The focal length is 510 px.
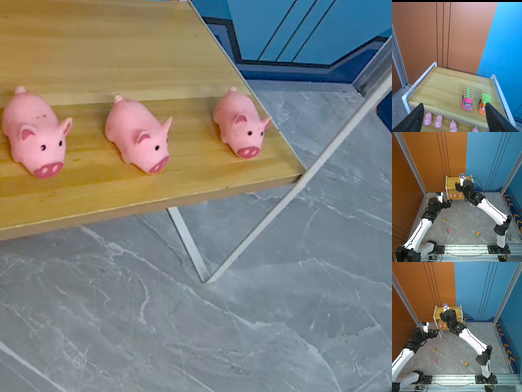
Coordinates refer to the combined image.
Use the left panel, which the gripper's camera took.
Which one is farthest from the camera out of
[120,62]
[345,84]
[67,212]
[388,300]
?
[345,84]

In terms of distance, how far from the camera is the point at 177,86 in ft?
1.30

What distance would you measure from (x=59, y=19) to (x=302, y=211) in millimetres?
382

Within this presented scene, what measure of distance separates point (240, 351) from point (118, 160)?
0.24 meters

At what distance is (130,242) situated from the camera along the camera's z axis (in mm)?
500

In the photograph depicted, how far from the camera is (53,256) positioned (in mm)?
452

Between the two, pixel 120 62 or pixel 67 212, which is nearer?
pixel 67 212

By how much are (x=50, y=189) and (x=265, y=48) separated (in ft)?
1.83

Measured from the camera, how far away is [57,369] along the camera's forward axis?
402 millimetres

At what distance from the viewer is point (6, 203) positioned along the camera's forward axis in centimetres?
26.7

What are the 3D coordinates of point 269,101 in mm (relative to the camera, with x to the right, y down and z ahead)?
(101, -132, 759)

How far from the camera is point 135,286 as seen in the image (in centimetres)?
47.6

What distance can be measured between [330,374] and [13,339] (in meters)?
0.30

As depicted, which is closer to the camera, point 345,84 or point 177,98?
point 177,98

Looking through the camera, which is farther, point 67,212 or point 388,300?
point 388,300

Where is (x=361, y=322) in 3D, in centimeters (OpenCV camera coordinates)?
(16.7, 11.9, 58.7)

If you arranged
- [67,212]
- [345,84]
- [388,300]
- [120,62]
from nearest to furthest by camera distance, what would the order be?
[67,212] → [120,62] → [388,300] → [345,84]

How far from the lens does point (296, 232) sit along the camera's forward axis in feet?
2.04

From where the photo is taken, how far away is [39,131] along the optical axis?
0.889 ft

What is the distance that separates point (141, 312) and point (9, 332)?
116 mm

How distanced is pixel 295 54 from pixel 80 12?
49.1 cm

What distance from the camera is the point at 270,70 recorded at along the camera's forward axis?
80.8cm

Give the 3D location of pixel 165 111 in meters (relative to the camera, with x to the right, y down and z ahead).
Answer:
(-0.024, -0.059, 0.373)
